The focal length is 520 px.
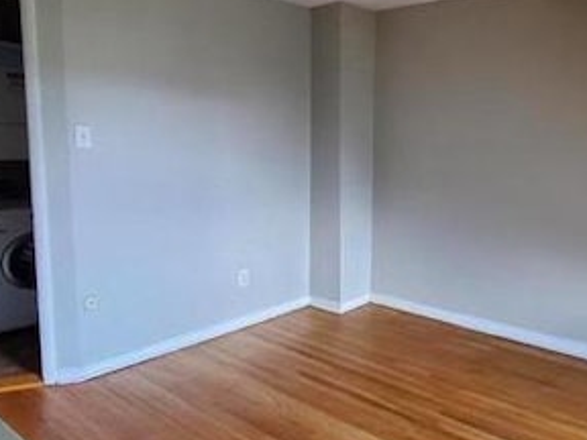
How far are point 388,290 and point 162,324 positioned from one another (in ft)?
5.46

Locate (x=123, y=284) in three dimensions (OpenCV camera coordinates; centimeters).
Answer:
(-89, 34, 327)

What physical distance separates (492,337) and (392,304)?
888 mm

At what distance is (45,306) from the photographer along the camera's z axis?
3.07 m

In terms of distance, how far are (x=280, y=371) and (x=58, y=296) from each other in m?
1.22

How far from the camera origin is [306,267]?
13.9 ft

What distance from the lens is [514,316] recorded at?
11.0 ft

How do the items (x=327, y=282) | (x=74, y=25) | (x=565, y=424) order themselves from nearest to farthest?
(x=565, y=424)
(x=74, y=25)
(x=327, y=282)

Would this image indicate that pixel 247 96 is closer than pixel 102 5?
No

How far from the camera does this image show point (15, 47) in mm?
4123

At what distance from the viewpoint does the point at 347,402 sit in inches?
107

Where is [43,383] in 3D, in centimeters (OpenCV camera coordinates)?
(-123, 83, 318)

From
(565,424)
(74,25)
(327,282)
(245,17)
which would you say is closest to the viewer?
(565,424)

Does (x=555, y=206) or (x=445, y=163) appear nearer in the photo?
(x=555, y=206)

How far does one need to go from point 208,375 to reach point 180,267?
708mm

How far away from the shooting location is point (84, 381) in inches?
124

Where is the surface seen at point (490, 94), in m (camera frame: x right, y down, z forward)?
(1.35, -0.86, 3.27)

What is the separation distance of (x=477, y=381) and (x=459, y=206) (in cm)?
125

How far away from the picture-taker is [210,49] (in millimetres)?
3379

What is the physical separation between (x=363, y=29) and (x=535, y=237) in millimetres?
1987

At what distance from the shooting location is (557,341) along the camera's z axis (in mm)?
3140

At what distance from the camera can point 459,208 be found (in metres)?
3.56

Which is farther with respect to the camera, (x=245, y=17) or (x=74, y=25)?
(x=245, y=17)
